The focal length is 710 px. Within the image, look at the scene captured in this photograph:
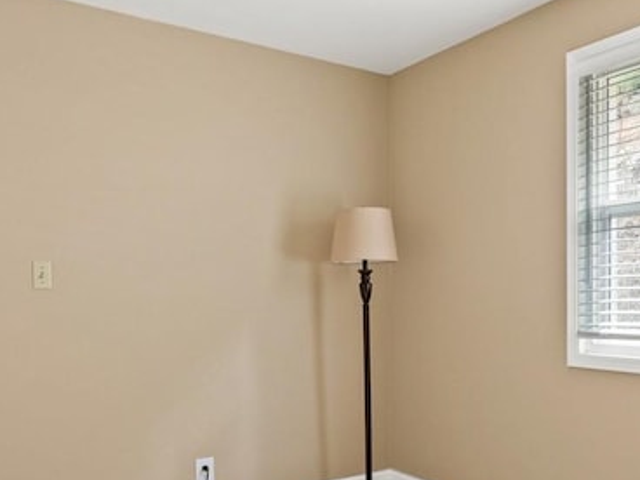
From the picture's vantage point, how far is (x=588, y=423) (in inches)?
109

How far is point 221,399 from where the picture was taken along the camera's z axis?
345 cm

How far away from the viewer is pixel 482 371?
132 inches

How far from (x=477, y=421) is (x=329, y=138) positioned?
1.69m

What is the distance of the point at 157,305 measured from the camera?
3.32m

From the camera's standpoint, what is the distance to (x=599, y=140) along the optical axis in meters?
2.85

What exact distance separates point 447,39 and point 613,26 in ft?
3.09

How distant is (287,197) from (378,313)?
0.85 metres

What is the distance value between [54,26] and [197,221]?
3.33 feet

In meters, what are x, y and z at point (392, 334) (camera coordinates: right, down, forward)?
(0.41, 0.54, 4.00)

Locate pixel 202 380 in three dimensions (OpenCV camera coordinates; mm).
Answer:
(-558, 673, 3413)

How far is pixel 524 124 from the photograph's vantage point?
317 cm

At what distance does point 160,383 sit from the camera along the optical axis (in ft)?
10.9

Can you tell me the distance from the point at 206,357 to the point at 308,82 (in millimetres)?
1539

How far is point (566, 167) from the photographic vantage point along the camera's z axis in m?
2.94

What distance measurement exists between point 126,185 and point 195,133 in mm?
428

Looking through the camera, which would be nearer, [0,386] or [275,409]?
[0,386]

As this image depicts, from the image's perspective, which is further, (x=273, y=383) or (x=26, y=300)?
(x=273, y=383)

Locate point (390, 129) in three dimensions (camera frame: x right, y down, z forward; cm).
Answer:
(41, -63, 409)

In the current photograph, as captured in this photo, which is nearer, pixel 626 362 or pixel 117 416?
pixel 626 362

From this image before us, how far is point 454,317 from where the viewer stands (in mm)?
3533
